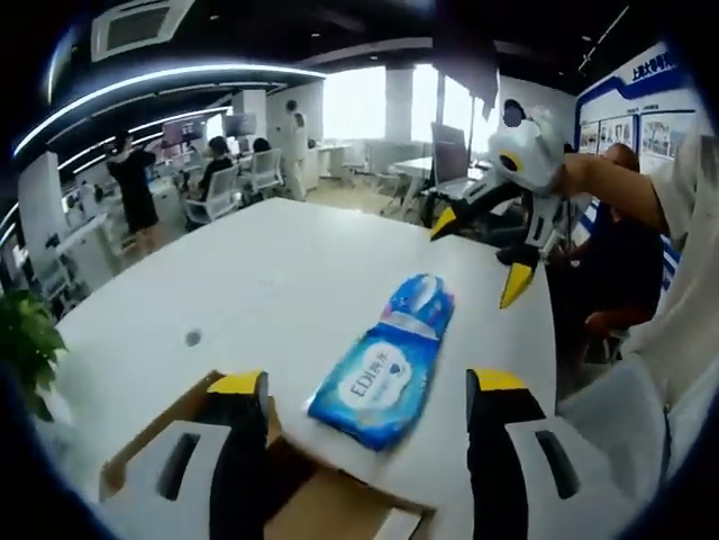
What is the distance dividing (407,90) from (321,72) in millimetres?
2027

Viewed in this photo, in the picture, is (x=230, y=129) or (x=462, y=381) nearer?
(x=462, y=381)

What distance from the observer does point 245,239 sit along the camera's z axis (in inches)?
27.19

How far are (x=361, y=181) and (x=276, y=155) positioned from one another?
6.948 ft

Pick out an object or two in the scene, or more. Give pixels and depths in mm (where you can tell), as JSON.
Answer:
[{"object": "brown cardboard shoe box", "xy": [303, 501]}, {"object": "white table", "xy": [258, 281], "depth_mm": 500}]

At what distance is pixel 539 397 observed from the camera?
254 mm

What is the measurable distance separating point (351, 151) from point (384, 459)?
5.04 m

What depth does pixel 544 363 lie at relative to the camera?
306 mm

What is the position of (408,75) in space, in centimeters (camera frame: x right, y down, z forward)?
(79.3, -378.7, 350.2)

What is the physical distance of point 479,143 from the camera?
9.991 feet

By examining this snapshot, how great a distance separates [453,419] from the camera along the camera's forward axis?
25.3cm

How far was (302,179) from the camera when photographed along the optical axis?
350.8 cm

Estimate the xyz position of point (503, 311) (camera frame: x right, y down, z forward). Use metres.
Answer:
(0.280, 0.088, 0.427)

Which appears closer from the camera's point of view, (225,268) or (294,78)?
(225,268)

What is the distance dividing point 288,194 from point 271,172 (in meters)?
0.73

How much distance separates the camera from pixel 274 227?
75.7 centimetres

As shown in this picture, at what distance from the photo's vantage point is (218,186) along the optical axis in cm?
179.6

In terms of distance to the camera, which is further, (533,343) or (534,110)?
(533,343)
